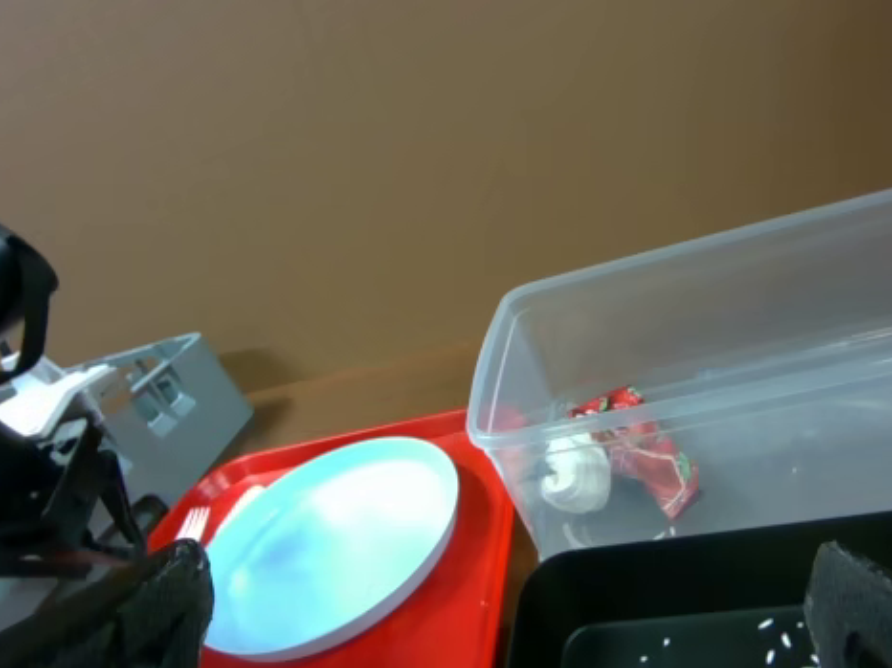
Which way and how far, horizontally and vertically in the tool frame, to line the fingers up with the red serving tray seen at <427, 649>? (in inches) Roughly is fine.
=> left by 2, down by 8
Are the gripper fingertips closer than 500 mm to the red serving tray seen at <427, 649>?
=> Yes.
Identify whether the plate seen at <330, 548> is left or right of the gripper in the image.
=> left
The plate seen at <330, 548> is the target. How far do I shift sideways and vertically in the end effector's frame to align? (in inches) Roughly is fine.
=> left by 5, down by 9
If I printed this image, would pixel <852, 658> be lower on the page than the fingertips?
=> Yes.
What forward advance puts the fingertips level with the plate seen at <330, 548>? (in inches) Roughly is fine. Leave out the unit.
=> 10
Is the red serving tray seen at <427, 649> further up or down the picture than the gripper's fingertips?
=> Down.
